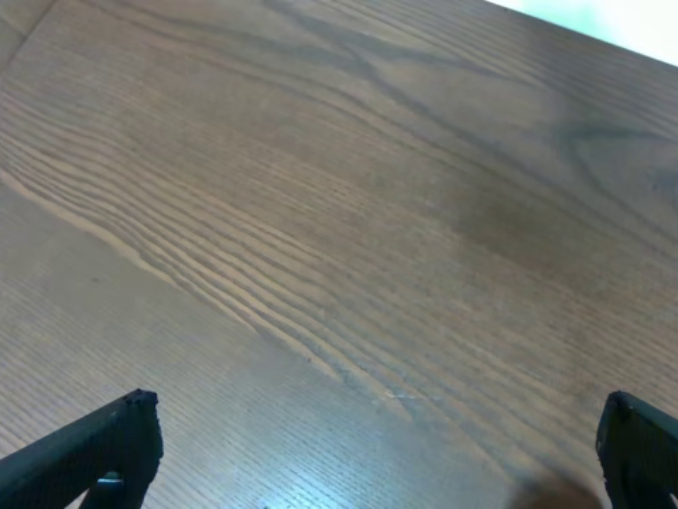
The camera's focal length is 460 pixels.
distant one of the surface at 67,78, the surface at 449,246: The surface at 67,78.
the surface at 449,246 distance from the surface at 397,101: 139 millimetres.
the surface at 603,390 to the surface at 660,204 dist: 150 millimetres.
